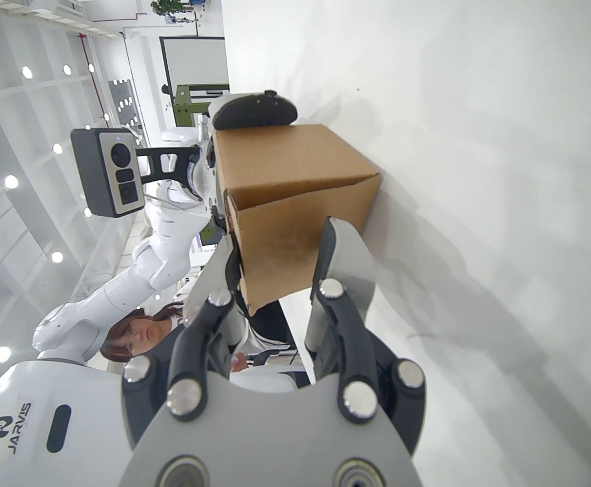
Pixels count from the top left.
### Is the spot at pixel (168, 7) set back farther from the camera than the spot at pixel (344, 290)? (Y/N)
Y

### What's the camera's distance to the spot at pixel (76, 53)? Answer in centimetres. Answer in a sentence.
That's 426 cm.

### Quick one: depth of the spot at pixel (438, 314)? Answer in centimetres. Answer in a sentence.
The camera is 11 cm from the spot at pixel (438, 314).

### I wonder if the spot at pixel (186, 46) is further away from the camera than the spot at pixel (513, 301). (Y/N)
Y

